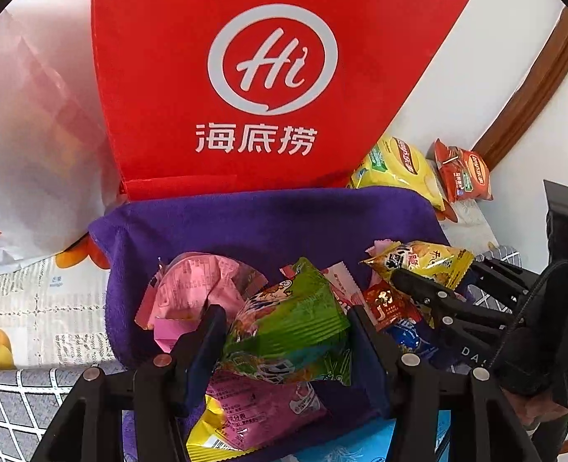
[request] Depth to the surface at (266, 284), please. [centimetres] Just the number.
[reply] 21.6
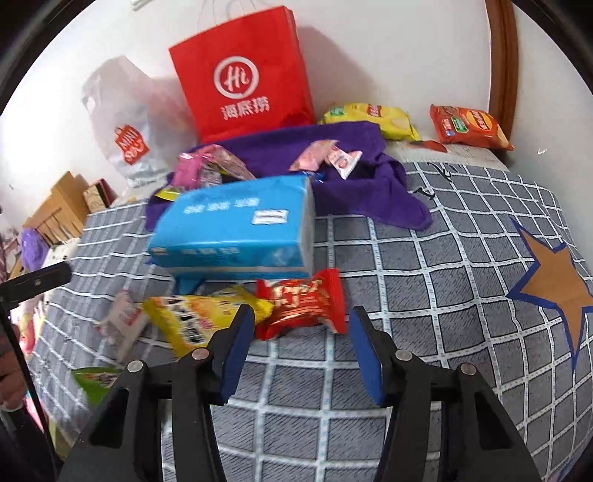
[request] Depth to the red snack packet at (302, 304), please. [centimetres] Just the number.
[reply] 15.7
